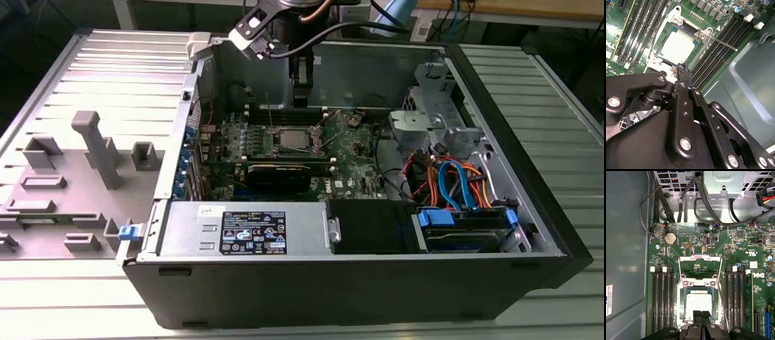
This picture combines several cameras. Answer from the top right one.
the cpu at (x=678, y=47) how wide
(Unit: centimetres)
It measures about 4.3 centimetres.
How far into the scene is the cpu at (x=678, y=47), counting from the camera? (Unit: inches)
The cpu at (x=678, y=47) sits about 8.4 inches away.
